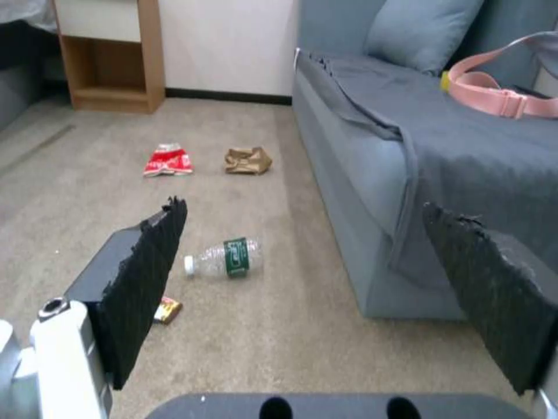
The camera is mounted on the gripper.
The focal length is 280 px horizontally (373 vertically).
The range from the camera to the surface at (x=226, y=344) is 56 cm.
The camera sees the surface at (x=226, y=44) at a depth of 176 cm.
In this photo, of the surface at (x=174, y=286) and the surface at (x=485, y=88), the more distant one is the surface at (x=485, y=88).
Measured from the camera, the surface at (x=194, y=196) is 95 cm away.
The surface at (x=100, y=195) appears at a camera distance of 91 cm.
